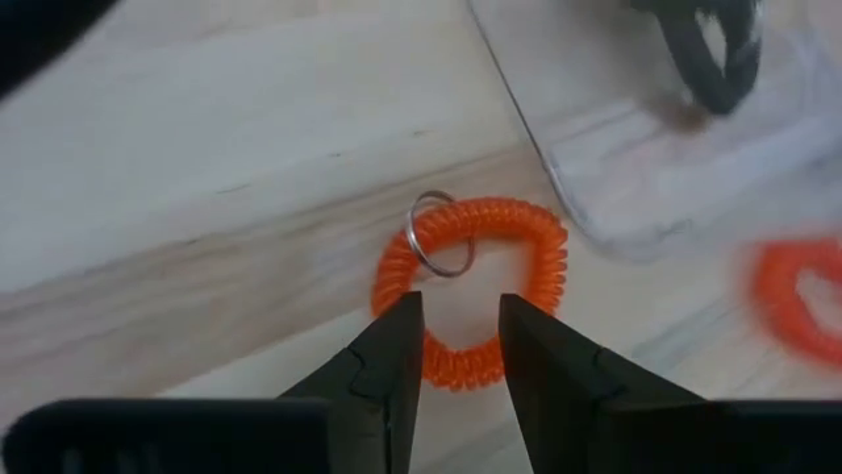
If the image were flipped top to bottom before planning, on which side, left or right, would the black spring keychain at pixel 720,86 appear?
[1] right
[2] left
=> 1
To list the red-orange spring keychain at pixel 461,221 ahead of the orange spring keychain at pixel 787,257 when naming things across the image from one edge to the other, which edge, left or right, do you begin at?
[1] left
[2] right
=> 1
If a person has spotted the red-orange spring keychain at pixel 461,221, is looking leftward in the picture the right advice for finding the black spring keychain at pixel 720,86?
[1] no
[2] yes
=> 1
To put the orange spring keychain at pixel 787,257 at the image centre by turning the camera, should the camera turn right or left?
[1] right
[2] left
=> 1
